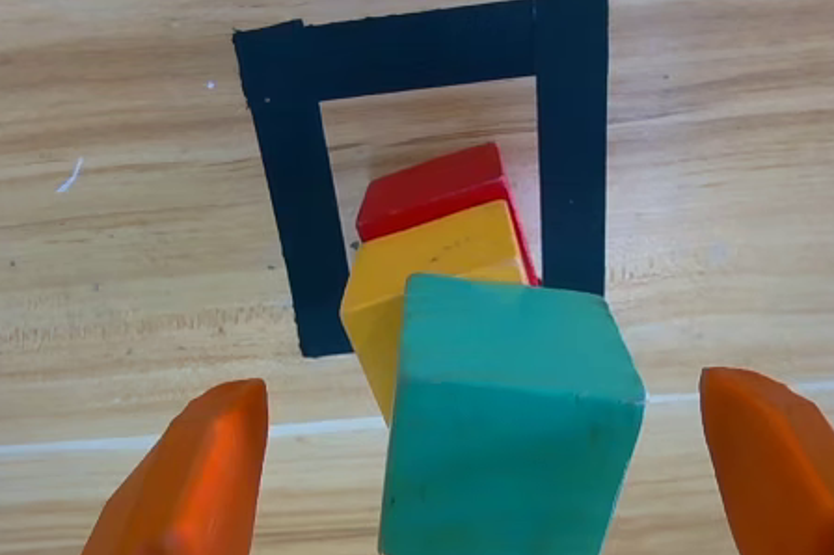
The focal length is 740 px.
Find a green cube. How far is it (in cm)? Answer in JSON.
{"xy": [518, 412], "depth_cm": 11.4}
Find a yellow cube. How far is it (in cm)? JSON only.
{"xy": [471, 243], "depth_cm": 16.1}
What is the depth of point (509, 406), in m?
0.114
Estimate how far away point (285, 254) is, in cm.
23.3
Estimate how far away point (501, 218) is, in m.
0.169
